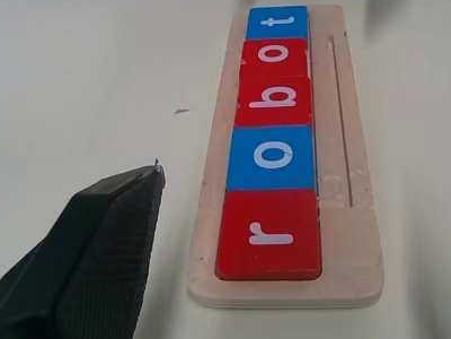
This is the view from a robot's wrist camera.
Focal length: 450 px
the red tile seen at (271, 227) z-depth = 5 in
the blue tile seen at (271, 157) camera range = 6 in
gripper opening for the red tile seen at (271, 227) = 1 in
estimated width of the blue tile seen at (271, 157) = 1 in
